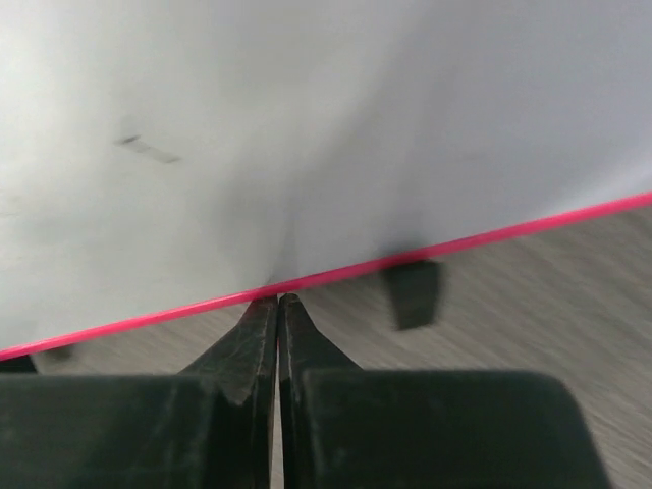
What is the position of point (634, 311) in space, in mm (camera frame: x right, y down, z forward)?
(110, 24, 167)

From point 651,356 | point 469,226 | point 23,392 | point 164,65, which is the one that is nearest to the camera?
point 23,392

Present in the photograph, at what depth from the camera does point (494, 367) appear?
17.1 cm

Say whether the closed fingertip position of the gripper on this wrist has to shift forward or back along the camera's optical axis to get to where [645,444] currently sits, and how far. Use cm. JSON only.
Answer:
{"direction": "forward", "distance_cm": 3.7}

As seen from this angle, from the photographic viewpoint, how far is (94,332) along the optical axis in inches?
6.12

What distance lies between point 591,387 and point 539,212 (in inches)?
3.00

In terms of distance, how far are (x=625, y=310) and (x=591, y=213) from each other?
0.041 metres

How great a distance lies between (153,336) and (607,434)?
182 mm

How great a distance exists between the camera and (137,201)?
14.3 centimetres

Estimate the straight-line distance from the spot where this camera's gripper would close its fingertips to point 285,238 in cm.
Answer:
2.2

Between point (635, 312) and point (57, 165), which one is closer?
point (57, 165)

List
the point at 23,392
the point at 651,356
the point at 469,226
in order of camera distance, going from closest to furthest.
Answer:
the point at 23,392
the point at 469,226
the point at 651,356

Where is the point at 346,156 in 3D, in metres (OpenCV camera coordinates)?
(0.006, -0.028, 0.142)

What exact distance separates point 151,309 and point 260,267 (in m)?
0.043

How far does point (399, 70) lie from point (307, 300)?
8.1 cm

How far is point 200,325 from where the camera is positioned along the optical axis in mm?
159

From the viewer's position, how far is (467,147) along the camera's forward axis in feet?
0.471

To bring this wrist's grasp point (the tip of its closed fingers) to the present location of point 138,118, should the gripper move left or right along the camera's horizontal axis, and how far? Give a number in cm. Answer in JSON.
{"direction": "left", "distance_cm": 4.3}

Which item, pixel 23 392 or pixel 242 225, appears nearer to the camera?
pixel 23 392

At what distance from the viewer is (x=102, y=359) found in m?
0.162

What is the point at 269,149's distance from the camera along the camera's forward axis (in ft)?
0.461

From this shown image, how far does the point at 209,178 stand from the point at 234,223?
17mm

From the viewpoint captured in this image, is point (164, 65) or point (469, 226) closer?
point (164, 65)

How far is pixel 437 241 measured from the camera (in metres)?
0.153

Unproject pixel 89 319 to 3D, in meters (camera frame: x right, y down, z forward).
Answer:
(-0.087, 0.027, 0.154)

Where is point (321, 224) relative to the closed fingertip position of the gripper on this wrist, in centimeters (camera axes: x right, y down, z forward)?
(1.5, -2.7, 0.0)

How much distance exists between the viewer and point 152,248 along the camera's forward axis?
14.8 cm
